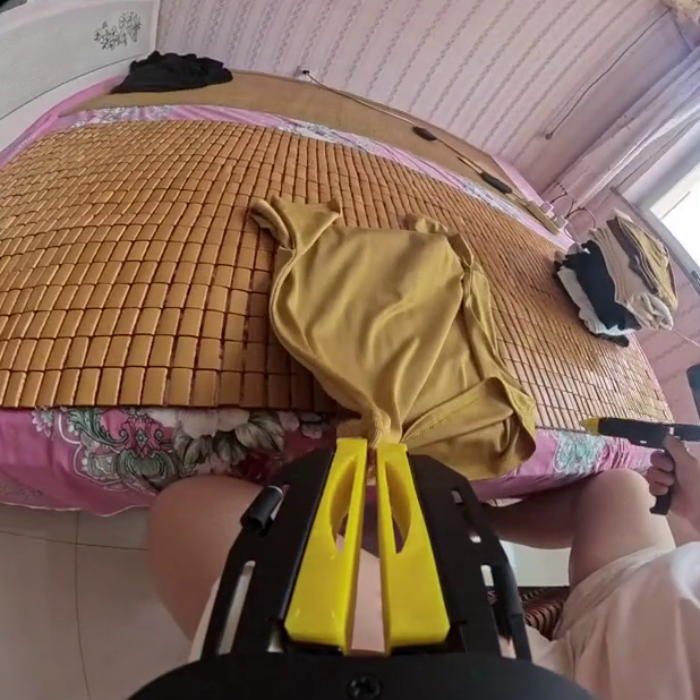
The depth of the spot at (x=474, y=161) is 1.377 meters.
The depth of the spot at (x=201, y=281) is 0.372 meters.
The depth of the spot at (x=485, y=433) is 0.382 meters.
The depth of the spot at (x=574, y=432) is 0.467 meters.
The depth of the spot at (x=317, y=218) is 0.520 meters.
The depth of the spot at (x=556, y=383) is 0.522 meters.
